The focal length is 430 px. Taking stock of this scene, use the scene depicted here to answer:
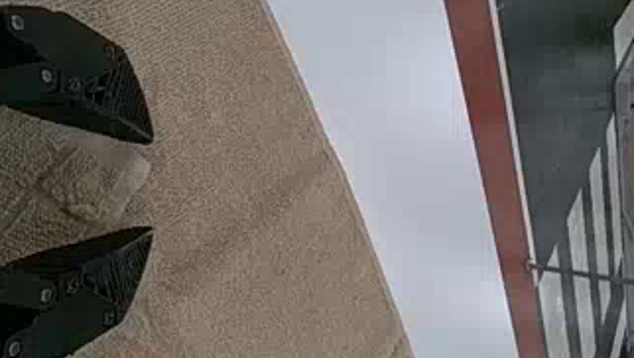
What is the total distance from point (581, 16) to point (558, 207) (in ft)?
6.38

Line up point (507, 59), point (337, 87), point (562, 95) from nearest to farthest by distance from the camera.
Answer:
point (337, 87), point (507, 59), point (562, 95)

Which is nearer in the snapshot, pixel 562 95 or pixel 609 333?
pixel 562 95

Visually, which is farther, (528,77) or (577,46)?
(577,46)

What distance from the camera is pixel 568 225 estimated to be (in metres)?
4.09

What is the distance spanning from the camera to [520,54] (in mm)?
3026

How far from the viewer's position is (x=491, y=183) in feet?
8.84

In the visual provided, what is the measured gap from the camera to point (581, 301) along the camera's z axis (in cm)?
451.9

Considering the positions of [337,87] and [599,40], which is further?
[599,40]

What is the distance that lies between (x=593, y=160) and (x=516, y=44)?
8.405ft

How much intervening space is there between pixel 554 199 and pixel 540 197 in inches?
14.68

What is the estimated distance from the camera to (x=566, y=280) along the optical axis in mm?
4045

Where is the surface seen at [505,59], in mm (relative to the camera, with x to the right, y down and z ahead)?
(1208, -768, 2798)

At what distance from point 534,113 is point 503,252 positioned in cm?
114.2

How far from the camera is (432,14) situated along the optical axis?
410mm

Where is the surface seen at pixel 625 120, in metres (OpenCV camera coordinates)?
(3.967, -0.749, 5.629)

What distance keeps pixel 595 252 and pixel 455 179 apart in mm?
5463

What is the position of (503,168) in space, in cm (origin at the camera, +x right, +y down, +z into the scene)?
(121.3, -7.0, 283.5)

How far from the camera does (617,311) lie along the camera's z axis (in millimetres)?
5954

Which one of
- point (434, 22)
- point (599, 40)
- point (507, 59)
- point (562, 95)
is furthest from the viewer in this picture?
point (599, 40)

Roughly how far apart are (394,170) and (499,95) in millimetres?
2645

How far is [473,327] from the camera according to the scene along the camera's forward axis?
50.5 cm

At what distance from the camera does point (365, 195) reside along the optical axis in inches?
13.81
